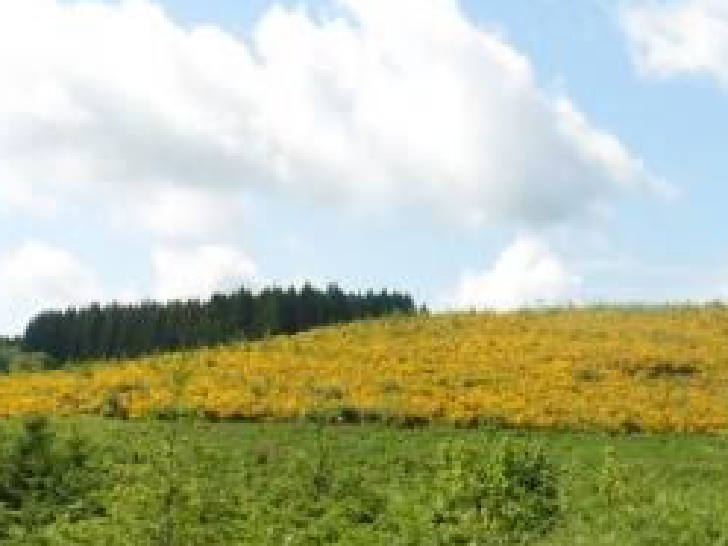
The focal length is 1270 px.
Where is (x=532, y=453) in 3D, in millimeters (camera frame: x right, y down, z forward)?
(3633, 3866, 26837)

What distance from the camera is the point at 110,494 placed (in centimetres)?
1553

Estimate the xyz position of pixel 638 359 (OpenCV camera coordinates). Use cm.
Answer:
(1641, 518, 7423)

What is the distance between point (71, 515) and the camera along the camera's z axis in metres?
20.0

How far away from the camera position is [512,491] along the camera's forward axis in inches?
905

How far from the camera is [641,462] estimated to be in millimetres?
48459

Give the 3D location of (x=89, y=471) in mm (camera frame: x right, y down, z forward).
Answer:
(-7392, 5455, 35950)

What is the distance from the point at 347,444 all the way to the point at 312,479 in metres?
27.6

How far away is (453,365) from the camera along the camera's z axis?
7645 cm

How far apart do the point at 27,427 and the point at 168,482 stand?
107ft

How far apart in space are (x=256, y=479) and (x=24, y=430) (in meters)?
21.0

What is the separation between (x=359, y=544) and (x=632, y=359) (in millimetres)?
60583

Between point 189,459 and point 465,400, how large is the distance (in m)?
50.0

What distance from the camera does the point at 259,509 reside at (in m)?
18.2

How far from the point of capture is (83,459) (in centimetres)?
4331

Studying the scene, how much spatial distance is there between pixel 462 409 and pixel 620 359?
1553cm

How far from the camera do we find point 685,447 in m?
53.5

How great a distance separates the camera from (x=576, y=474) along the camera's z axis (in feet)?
91.5
